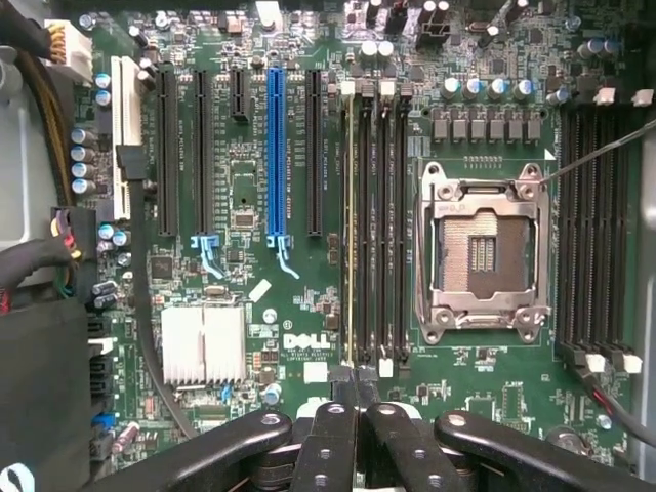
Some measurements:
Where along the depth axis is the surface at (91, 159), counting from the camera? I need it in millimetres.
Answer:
Looks like 227 millimetres.
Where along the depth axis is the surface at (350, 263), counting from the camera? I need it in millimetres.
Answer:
Looks like 230 millimetres.
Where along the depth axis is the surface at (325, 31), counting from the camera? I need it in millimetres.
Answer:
Looks like 227 millimetres.
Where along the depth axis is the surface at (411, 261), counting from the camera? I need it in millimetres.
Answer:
Looks like 232 millimetres.
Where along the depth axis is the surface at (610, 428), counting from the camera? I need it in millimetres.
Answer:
Looks like 240 millimetres.
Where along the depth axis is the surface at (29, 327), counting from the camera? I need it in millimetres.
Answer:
Looks like 170 millimetres.
